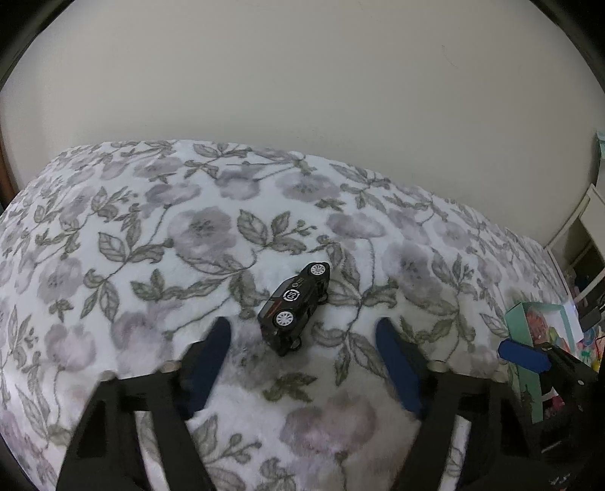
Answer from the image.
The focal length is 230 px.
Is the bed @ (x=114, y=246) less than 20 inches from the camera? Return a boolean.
True
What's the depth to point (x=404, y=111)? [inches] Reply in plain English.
The distance between the camera and point (x=404, y=111) comes out to 10.8 inches.
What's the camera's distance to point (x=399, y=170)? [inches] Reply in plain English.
From the viewpoint of this photo, point (x=399, y=170) is 13.4 inches away.
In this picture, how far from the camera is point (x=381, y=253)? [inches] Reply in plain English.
Point (x=381, y=253) has a depth from the camera of 8.7 inches.
